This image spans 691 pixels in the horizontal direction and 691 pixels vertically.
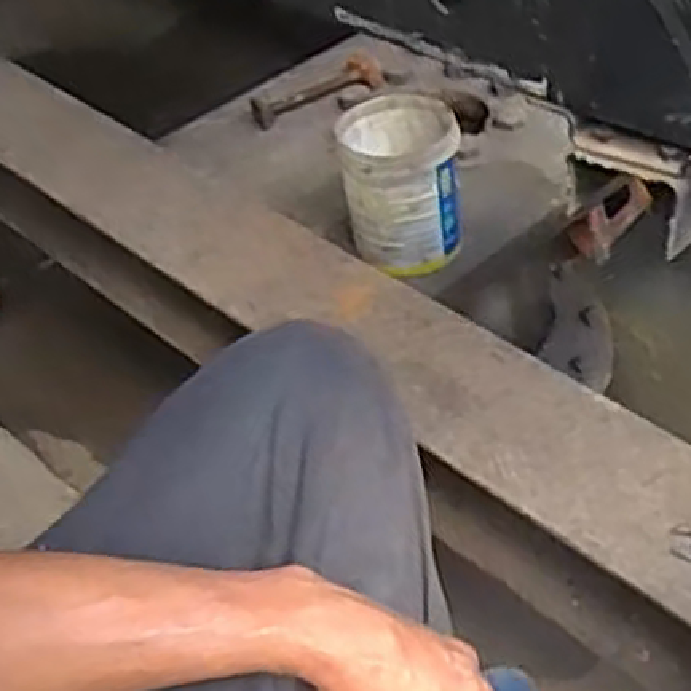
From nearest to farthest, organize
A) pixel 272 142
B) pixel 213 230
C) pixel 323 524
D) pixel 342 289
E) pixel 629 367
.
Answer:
pixel 323 524 → pixel 342 289 → pixel 213 230 → pixel 272 142 → pixel 629 367

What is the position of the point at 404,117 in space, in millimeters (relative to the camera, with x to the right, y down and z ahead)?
(56, -212, 995)

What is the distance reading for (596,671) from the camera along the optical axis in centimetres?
104.4

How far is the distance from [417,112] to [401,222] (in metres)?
0.116

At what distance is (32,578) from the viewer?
0.464 m

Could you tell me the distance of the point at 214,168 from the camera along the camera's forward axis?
3.732ft

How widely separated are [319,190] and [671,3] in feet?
2.038

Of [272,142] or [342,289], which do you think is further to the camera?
[272,142]

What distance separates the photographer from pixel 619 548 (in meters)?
0.708

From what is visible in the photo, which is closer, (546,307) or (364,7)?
(364,7)

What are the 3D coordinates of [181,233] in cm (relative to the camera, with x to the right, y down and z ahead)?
(-15.6, -10.6, 103.4)

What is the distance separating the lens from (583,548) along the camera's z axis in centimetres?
71.8

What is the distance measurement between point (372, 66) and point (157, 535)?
83.5 cm

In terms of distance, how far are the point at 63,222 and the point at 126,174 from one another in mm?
90

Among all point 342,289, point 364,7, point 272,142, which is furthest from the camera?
point 272,142

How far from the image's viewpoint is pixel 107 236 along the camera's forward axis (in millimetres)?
1077

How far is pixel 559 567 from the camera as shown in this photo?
0.819 m

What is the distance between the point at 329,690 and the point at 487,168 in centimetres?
70.2

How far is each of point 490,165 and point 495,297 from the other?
184 mm

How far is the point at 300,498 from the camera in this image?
550 mm

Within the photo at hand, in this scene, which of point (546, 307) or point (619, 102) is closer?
point (619, 102)

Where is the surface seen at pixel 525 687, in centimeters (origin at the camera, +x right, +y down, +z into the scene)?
(18.3, 34.7, 103.0)

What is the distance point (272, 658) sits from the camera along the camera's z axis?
482 mm
